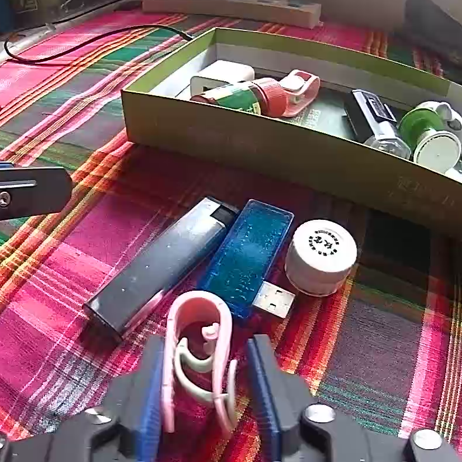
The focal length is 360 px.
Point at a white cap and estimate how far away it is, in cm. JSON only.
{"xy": [321, 255], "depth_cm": 13.3}
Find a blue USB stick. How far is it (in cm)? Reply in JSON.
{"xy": [247, 262], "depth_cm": 14.0}
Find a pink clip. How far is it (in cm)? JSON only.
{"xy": [199, 361], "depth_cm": 10.5}
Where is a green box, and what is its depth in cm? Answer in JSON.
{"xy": [323, 168], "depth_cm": 16.9}
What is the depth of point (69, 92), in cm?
27.0
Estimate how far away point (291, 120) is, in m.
0.223
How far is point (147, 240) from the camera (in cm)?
16.4
